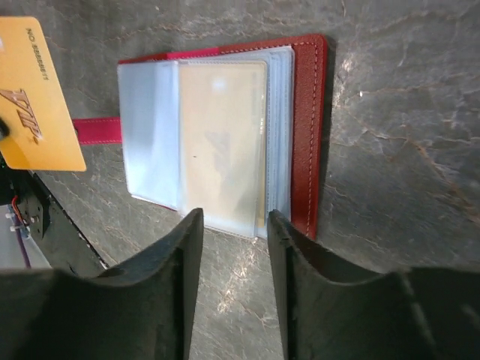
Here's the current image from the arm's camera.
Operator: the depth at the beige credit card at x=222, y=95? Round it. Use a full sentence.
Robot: The camera sees the beige credit card at x=222, y=95 at a depth of 15 cm.
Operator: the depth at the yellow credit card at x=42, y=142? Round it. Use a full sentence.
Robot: The camera sees the yellow credit card at x=42, y=142 at a depth of 17 cm.
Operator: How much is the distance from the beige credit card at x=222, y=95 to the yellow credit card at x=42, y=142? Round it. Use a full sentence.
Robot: The distance from the beige credit card at x=222, y=95 to the yellow credit card at x=42, y=142 is 11 cm.
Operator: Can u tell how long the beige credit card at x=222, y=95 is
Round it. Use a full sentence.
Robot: The length of the beige credit card at x=222, y=95 is about 9 cm.
